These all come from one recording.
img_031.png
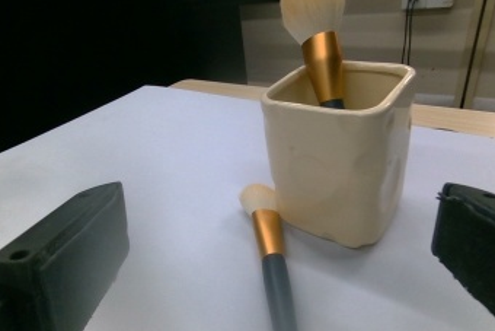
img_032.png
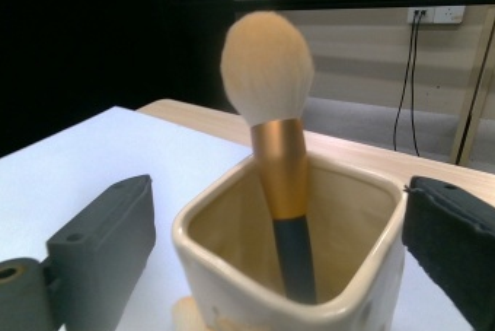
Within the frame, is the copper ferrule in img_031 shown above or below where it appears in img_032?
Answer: Above
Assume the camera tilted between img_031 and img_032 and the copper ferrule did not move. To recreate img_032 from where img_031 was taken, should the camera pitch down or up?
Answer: Up
